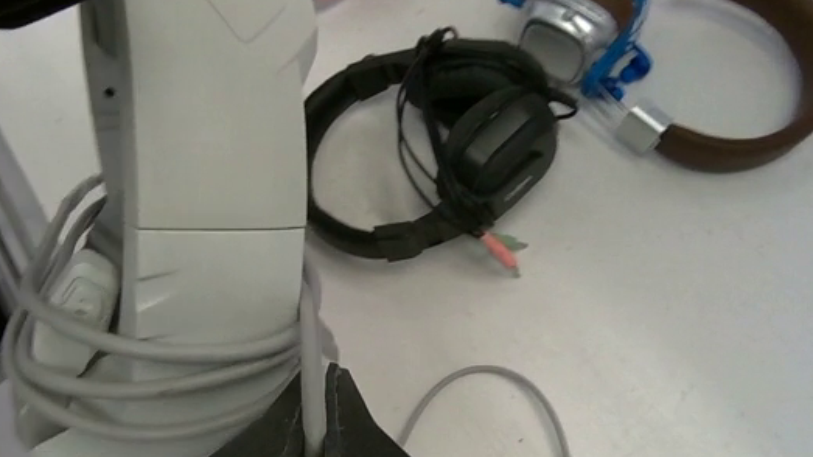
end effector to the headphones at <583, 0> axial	12.7 inches
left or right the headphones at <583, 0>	right
